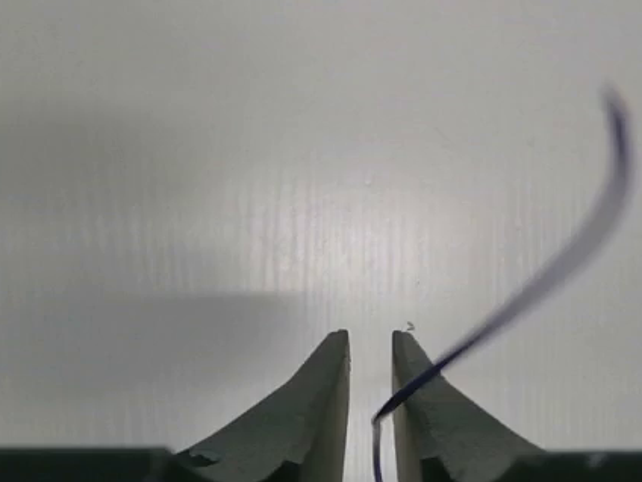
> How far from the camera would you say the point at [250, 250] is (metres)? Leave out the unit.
0.202
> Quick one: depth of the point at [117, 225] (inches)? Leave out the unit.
7.6
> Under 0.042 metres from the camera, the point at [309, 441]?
no
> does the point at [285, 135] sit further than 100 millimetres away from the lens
yes
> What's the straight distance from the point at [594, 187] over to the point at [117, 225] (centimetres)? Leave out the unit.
18.0
